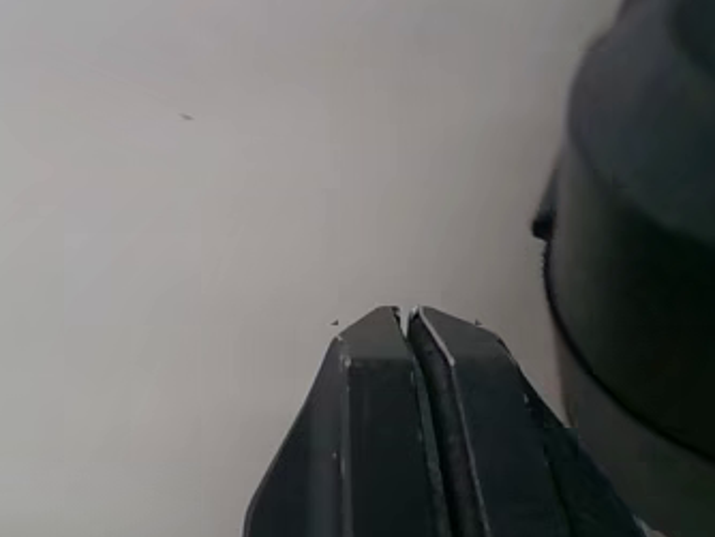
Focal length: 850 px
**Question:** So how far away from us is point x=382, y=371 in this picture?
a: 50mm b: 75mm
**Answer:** b

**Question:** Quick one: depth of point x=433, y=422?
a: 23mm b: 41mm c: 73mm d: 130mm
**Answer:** c

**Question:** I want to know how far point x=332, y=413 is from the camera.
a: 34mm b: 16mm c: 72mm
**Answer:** c

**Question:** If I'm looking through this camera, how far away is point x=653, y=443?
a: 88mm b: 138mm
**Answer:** a

